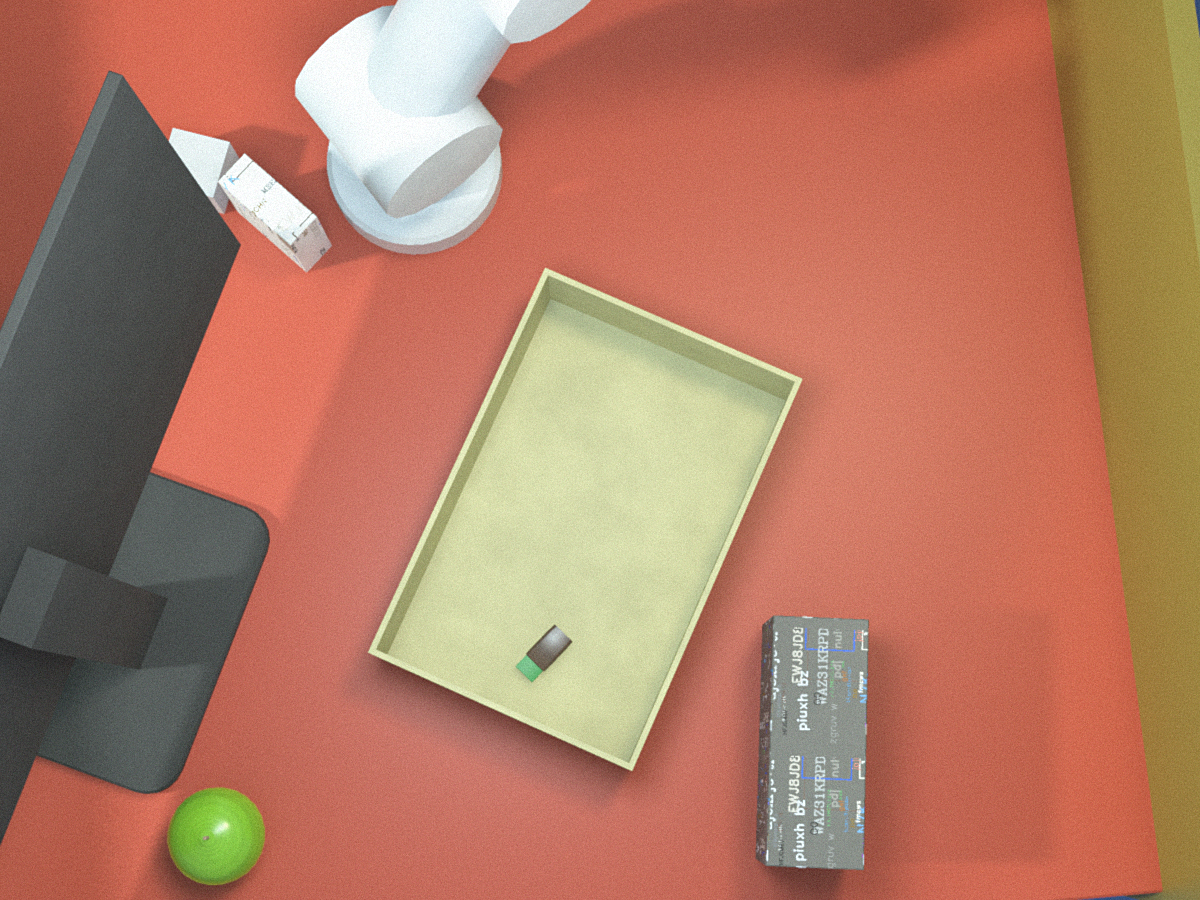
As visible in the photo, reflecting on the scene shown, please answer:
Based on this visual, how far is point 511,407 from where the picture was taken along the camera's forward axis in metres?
1.44

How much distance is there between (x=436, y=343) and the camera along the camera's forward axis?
4.748 feet

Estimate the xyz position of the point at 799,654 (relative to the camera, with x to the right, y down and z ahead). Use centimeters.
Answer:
(13.6, 14.0, 131.5)

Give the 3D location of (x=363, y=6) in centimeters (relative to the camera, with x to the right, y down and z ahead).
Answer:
(-18.3, -34.3, 149.0)

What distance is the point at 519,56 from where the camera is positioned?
148.3cm

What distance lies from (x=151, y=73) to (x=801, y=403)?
1.832 ft

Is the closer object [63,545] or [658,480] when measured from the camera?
[63,545]

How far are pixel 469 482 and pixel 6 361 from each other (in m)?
0.47

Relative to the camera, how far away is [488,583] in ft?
4.64

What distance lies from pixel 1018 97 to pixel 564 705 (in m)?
0.58

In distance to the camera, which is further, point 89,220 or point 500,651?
point 500,651

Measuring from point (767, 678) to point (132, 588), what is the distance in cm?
44.1

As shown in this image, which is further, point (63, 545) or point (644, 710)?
point (644, 710)

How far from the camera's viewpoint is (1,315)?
1451 millimetres

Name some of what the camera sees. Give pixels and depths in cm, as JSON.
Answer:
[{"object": "monitor", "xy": [91, 462], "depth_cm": 121.0}]

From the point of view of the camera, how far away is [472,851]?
1388 mm

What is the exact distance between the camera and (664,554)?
4.655ft

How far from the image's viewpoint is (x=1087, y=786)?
1395 mm
